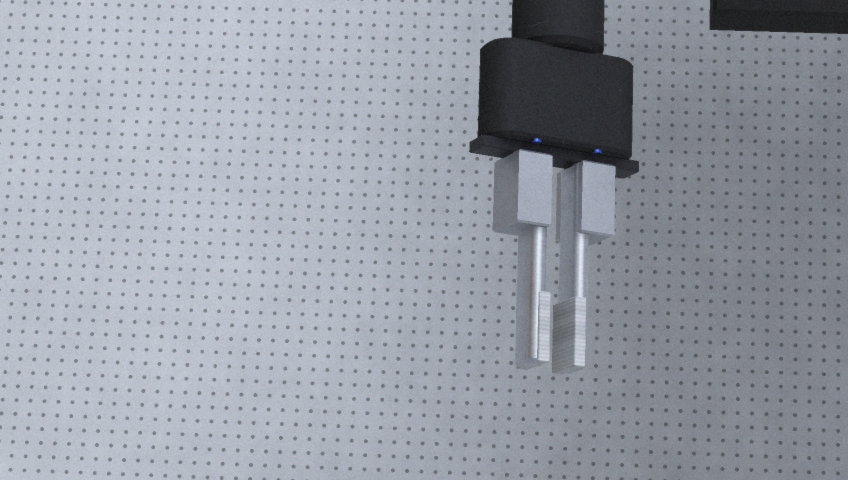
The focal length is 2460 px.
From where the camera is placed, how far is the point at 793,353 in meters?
1.895

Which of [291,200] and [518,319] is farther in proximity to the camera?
[291,200]

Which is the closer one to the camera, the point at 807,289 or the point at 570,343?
the point at 570,343

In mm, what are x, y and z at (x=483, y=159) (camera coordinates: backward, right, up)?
(-1946, 47, 64)

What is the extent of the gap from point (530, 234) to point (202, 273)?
2.539 ft

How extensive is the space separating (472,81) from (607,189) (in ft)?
2.506

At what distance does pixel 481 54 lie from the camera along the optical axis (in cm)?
121.2

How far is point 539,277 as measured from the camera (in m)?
1.184

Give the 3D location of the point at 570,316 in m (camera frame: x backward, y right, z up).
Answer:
(-1.191, 0.071, -0.037)

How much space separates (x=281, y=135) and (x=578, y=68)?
770 millimetres

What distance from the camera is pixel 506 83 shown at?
47.02 inches

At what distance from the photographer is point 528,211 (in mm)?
1185

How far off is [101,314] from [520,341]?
79.8 cm

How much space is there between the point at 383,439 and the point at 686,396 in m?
0.235

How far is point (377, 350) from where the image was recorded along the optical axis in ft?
6.264

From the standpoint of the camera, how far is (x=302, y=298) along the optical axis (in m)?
1.922

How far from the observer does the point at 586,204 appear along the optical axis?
1.200m

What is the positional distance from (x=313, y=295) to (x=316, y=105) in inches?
6.14

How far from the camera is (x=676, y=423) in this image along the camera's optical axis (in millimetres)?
1885

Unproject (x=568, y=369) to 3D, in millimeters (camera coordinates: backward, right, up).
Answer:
(-1190, 70, -63)

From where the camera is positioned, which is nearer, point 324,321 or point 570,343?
point 570,343
